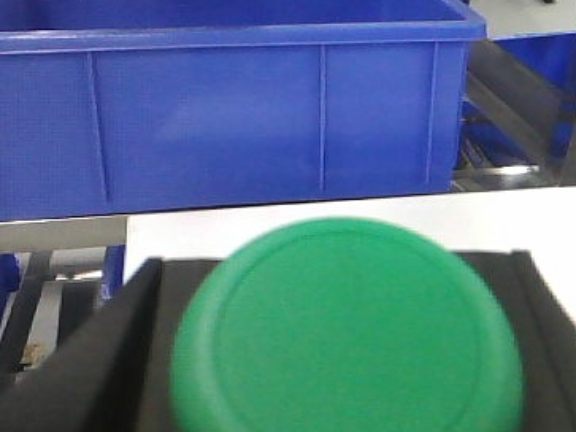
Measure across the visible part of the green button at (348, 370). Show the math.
Physical size ≈ 3.7 cm
Endpoints: (170, 370), (522, 370)
Size in pixels = 522 - 170 = 352 px
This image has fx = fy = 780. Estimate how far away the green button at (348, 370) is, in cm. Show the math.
Depth = focal length · physical size / size in pixels = 780 · 3.7 / 352 = 8.2 cm
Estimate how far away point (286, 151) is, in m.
0.697
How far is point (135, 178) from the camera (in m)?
0.684
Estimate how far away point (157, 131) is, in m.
0.670
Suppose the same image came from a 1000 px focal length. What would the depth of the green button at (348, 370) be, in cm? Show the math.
Depth = focal length · physical size / size in pixels = 1000 · 3.7 / 352 = 10.5 cm
